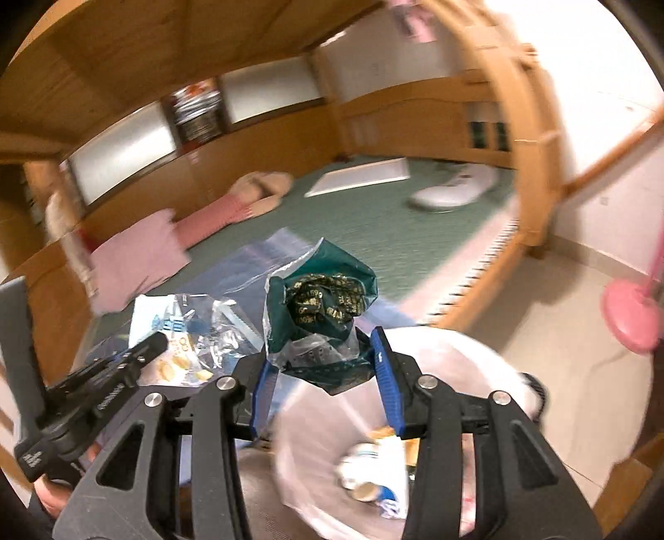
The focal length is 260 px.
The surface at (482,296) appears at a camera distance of 51 centimeters.
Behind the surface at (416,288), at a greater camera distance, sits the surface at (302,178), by 111 centimeters.
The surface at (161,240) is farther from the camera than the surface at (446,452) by 95 centimeters.
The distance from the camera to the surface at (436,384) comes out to 8 centimeters.
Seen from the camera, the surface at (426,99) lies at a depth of 100 centimeters.
